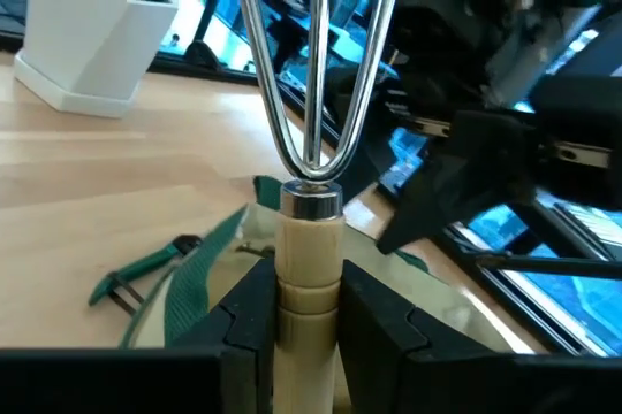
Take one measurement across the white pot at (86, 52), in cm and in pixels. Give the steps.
Actual size ≈ 14.0 cm
Edges: (15, 58), (153, 58)
Size in pixels = 153 - 15 = 138 px
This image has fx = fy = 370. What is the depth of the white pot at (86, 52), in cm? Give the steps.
Depth = focal length * actual size / size in pixels = 370 * 14.0 / 138 = 37.5 cm
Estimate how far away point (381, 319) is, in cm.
6.9
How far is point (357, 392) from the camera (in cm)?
7.7
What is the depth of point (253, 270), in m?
0.095
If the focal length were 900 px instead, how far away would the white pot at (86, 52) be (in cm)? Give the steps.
Depth = focal length * actual size / size in pixels = 900 * 14.0 / 138 = 91.3 cm
